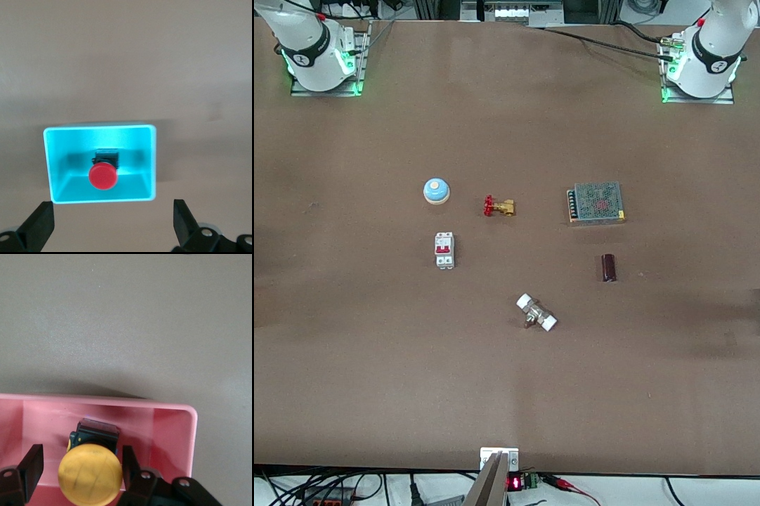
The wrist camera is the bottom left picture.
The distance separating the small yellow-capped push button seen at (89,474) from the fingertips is 1.9 inches.
